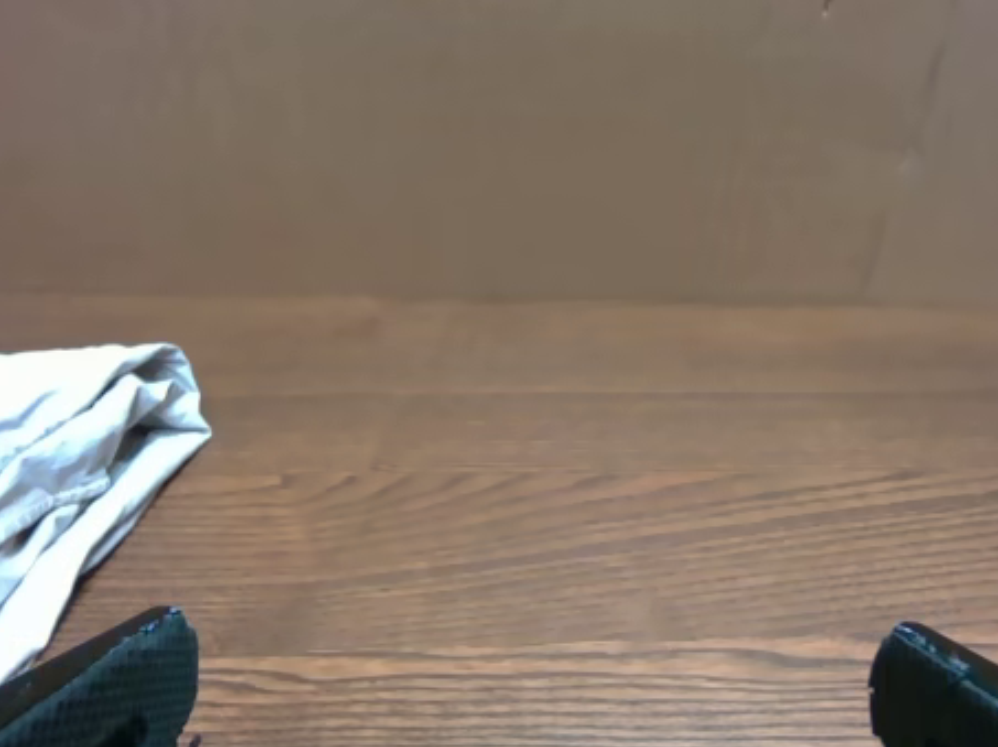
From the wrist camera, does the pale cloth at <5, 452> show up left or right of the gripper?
left
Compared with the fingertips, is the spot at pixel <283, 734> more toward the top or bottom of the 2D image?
bottom
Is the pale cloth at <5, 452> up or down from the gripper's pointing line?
down
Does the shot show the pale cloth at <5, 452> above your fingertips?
yes
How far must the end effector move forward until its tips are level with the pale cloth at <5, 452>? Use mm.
194mm
